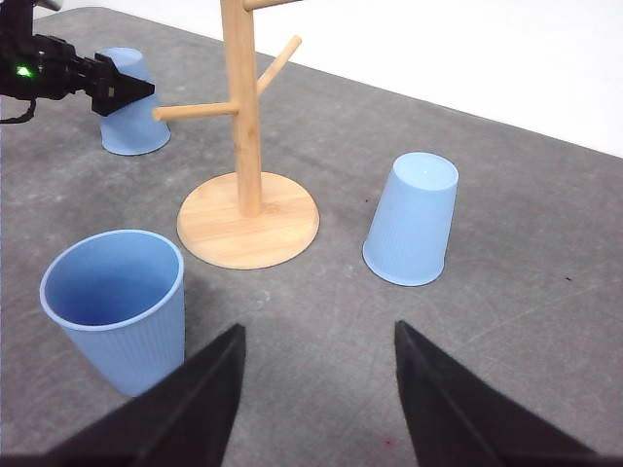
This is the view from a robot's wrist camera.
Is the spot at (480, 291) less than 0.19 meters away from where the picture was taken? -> no
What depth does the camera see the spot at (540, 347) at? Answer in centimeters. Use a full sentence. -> Seen from the camera, the spot at (540, 347) lies at a depth of 38.4 centimeters.
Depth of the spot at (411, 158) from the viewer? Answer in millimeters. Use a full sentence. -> Relative to the camera, the spot at (411, 158) sits at a depth of 392 millimeters.
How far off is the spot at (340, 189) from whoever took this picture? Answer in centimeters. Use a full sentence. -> The camera is separated from the spot at (340, 189) by 53.3 centimeters.
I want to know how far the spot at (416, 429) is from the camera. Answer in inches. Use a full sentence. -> The distance from the camera to the spot at (416, 429) is 4.1 inches.
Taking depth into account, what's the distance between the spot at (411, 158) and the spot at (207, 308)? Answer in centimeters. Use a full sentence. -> From the spot at (411, 158) to the spot at (207, 308) it is 22.6 centimeters.
